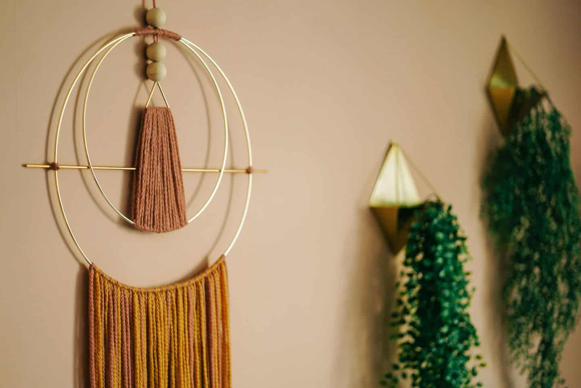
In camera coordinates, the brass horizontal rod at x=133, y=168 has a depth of 82.4 centimetres.
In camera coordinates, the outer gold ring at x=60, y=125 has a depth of 79.2 centimetres.
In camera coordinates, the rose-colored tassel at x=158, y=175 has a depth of 83.2 centimetres.
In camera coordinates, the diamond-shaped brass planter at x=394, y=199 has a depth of 105.1 centimetres.
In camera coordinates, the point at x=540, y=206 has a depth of 118.7 centimetres.
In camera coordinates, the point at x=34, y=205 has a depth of 78.2 centimetres.
